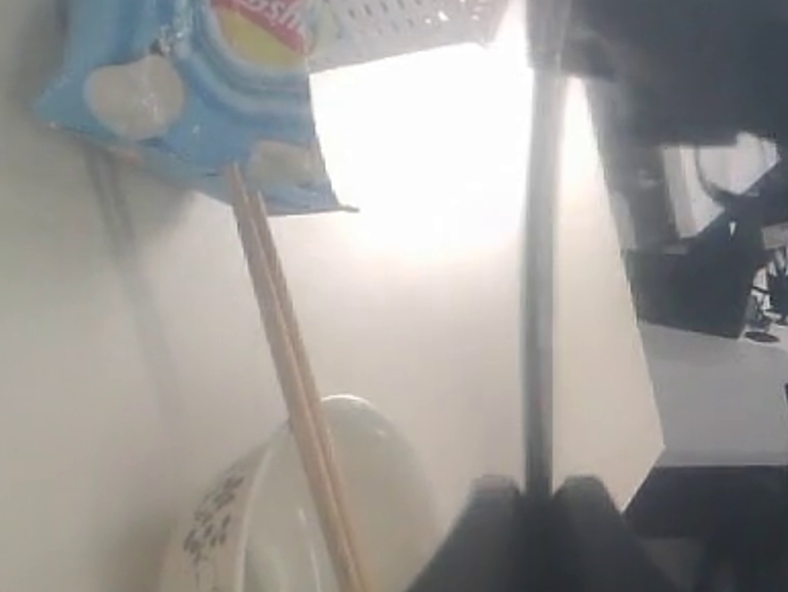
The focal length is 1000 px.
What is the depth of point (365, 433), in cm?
36.8
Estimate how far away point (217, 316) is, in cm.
38.4
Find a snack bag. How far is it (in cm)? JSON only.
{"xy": [191, 37], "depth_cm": 31.3}
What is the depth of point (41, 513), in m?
0.293
